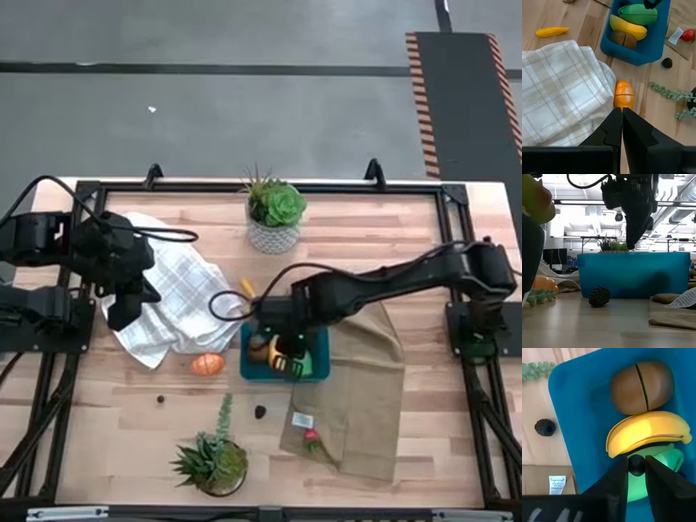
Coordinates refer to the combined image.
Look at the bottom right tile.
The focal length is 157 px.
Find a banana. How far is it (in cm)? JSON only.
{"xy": [648, 433], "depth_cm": 16.0}
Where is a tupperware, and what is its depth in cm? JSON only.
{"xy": [572, 401], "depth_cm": 16.3}
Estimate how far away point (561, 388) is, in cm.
14.6
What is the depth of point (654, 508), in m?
0.082
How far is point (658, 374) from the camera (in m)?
0.145
